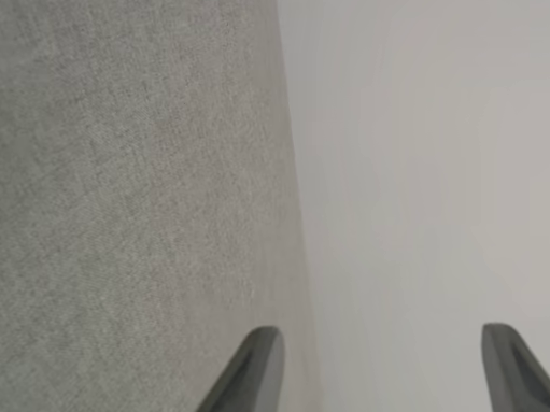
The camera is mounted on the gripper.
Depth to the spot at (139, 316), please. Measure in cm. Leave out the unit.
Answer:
19.5
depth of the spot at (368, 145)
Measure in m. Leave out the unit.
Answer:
0.581
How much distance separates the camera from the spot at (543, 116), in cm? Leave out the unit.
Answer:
49.5
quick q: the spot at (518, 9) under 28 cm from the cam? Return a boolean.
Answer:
false
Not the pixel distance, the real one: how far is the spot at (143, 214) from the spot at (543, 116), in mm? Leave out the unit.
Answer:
441
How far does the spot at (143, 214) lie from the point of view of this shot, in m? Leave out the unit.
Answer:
0.197
